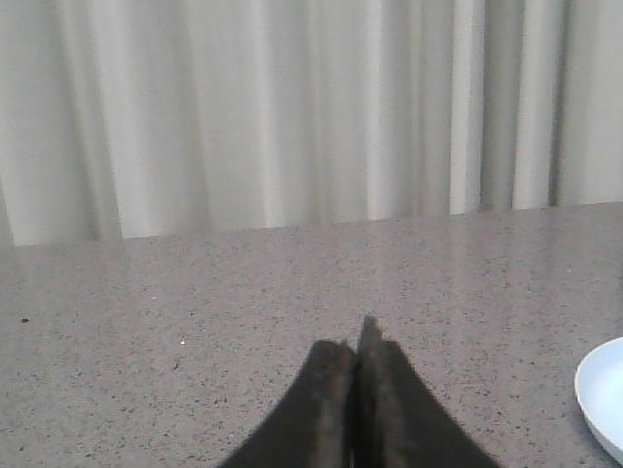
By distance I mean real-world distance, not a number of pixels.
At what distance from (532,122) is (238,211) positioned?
39.0 cm

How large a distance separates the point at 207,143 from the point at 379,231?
23.8 cm

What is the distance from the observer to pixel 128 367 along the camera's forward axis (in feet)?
1.76

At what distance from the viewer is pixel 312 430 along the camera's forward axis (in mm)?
85

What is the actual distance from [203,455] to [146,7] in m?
0.52

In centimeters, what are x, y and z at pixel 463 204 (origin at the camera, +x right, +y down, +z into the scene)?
(19.6, -3.8, 83.4)

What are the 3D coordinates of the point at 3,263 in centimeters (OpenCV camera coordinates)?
(-34.7, 3.3, 77.3)

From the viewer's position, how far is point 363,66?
0.78m

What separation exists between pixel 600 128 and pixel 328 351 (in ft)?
2.67

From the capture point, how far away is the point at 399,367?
0.11 metres

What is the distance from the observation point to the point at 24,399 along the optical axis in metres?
0.51

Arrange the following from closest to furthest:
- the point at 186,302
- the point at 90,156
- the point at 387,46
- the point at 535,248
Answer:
the point at 186,302 < the point at 535,248 < the point at 387,46 < the point at 90,156

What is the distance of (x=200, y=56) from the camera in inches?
30.74

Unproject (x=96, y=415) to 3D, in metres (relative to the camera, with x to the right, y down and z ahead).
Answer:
(-0.151, 0.128, 0.477)

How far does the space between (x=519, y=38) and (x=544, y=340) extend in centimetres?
42.6

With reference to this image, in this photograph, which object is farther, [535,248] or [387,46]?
[387,46]

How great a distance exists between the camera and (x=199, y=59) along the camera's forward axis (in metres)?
0.78

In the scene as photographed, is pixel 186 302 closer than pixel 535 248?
Yes

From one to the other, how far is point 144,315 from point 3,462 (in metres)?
0.20

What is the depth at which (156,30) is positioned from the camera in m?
0.76

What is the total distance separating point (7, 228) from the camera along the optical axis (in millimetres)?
826

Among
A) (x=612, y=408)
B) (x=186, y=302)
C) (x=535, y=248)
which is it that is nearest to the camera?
(x=612, y=408)
